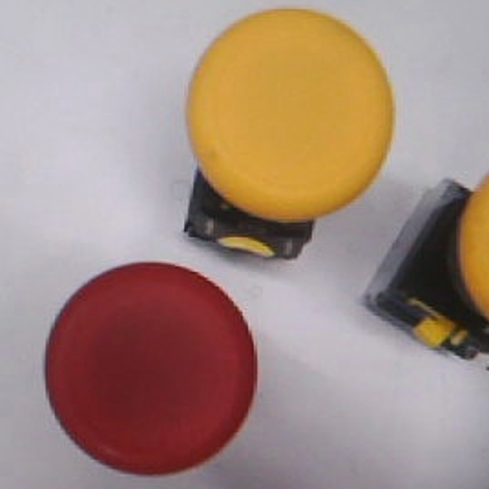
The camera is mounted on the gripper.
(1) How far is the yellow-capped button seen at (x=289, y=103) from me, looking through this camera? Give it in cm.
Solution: 16.3 cm
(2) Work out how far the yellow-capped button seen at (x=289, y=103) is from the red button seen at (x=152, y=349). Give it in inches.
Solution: 2.0 in
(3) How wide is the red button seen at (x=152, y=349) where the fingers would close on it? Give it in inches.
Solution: 1.5 in
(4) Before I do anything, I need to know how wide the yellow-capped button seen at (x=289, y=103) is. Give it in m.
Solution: 0.037 m
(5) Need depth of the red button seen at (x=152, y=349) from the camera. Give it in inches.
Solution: 6.3 in
